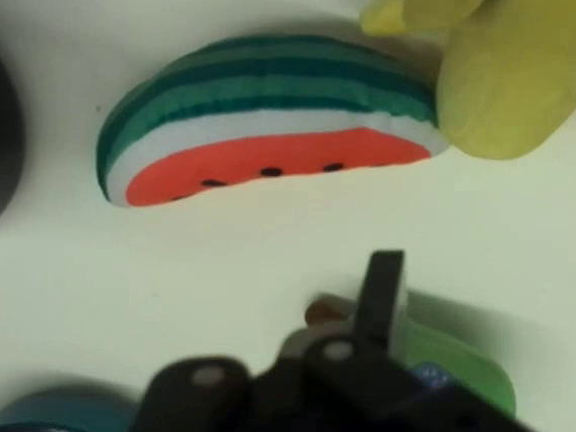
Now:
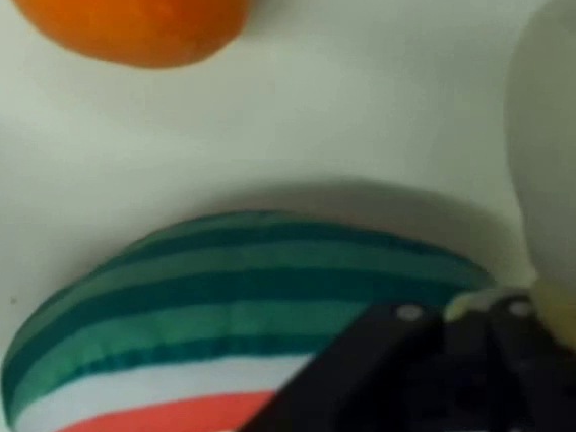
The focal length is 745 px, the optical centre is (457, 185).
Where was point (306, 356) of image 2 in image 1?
[313, 110]
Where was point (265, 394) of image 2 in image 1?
[286, 137]
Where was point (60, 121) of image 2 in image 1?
out of view
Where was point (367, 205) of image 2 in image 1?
[352, 37]
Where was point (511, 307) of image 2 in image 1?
on the gripper
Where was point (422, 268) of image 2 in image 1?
[389, 66]
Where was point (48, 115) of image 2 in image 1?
out of view
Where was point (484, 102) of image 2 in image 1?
out of view
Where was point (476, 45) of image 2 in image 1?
out of view
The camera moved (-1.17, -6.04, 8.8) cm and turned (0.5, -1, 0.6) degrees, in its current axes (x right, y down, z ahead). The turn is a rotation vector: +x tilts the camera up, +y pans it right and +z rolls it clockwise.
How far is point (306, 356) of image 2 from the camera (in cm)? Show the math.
Match in image 1: (313, 110)
Lens distortion: small
With the camera's turn undone = (313, 110) rotated by (-0.5, 1, -0.6) degrees = (326, 118)
Parallax in y = 118 - 356 = -238 px
Pixels from centre = 118 - 185 = -67 px
Depth = (focal length * move down - pixels from centre * move ahead) / parallax = (745 * (-6.04) - (-67) * 8.8) / (-238) = (-4499.8 - (-589.6)) / (-238) = -3910.2 / (-238) = 16.4 cm
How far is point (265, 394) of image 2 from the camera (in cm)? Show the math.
Match in image 1: (286, 137)
Lens distortion: small
With the camera's turn undone = (286, 137) rotated by (-0.5, 1, -0.6) degrees = (299, 145)
Parallax in y = 145 - 394 = -249 px
Pixels from centre = 145 - 185 = -40 px
Depth = (focal length * move down - pixels from centre * move ahead) / parallax = (745 * (-6.04) - (-40) * 8.8) / (-249) = (-4499.8 - (-352)) / (-249) = -4147.8 / (-249) = 16.7 cm
